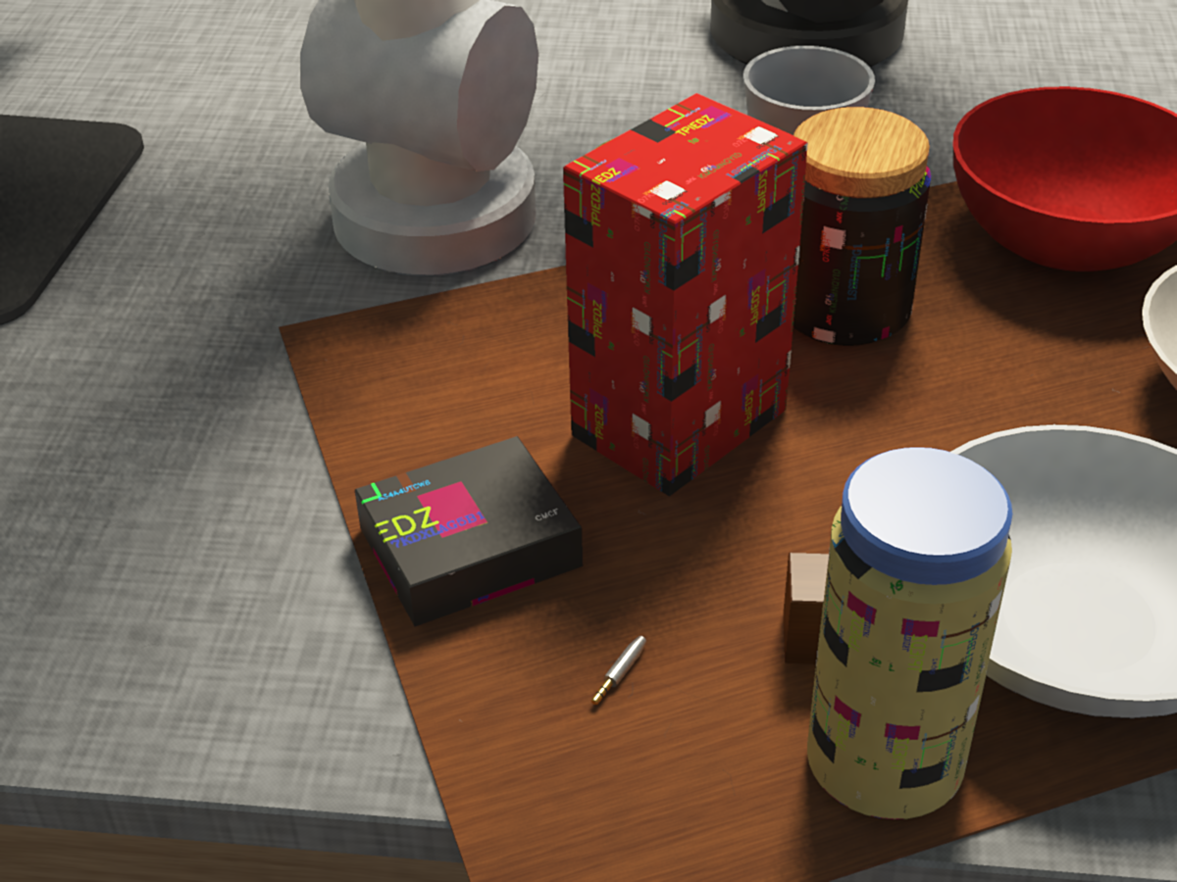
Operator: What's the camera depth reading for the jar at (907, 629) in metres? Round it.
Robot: 0.58 m
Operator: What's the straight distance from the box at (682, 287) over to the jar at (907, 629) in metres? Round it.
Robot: 0.21 m
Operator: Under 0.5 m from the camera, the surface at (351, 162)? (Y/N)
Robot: N
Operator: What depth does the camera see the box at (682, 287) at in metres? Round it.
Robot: 0.73 m
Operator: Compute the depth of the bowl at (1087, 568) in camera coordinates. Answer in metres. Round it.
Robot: 0.76 m
